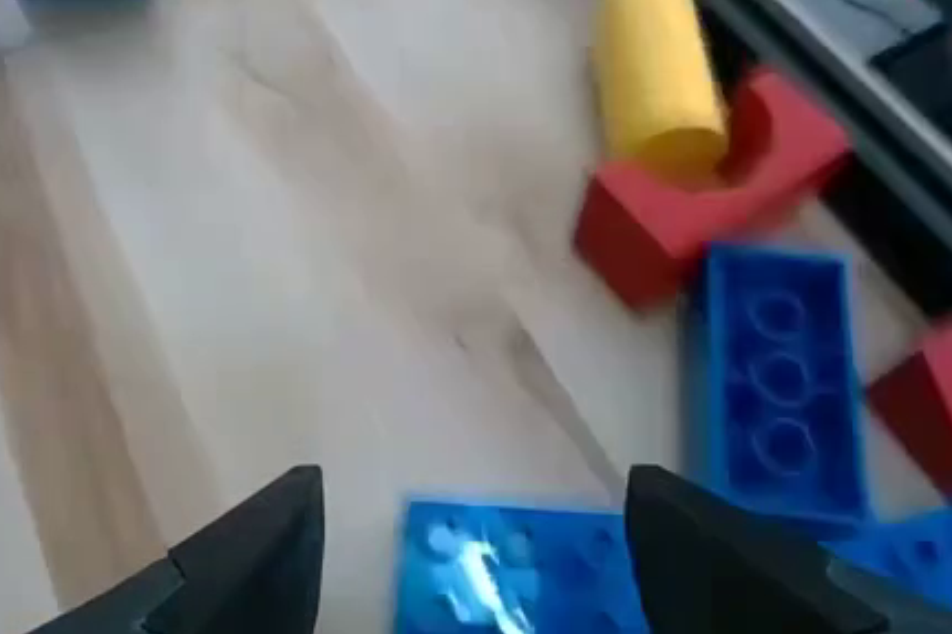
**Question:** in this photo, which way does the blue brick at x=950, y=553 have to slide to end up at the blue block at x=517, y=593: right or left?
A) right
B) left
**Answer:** B

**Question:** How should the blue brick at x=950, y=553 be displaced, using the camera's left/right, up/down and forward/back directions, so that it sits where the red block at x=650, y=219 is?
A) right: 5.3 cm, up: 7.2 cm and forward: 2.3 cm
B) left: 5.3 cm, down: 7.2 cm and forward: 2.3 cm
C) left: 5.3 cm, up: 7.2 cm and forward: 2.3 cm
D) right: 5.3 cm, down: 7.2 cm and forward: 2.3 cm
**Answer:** C

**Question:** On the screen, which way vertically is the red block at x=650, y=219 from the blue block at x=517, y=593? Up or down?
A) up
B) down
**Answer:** A

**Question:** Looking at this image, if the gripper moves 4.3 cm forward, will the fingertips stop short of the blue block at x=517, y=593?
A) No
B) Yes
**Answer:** A

